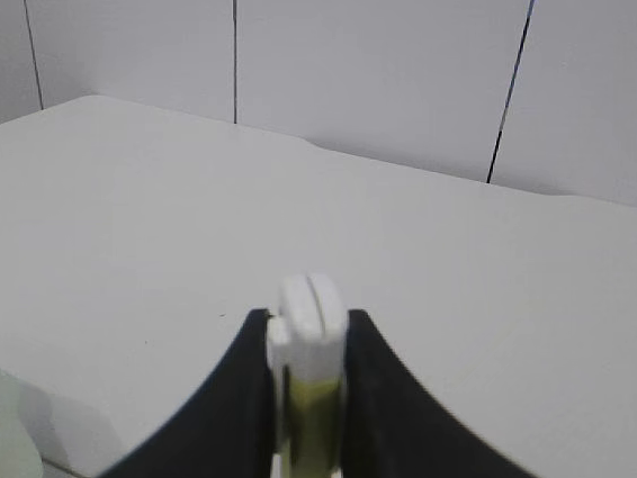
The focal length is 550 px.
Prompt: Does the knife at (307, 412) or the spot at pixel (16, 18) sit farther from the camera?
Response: spot at pixel (16, 18)

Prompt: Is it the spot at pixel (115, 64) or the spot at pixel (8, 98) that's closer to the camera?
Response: spot at pixel (115, 64)

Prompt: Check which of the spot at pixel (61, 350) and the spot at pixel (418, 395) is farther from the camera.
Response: spot at pixel (61, 350)

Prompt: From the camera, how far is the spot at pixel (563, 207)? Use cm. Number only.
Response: 69.8

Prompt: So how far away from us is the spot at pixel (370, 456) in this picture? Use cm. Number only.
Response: 7.4

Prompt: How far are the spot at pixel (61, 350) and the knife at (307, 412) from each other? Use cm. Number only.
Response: 38.7

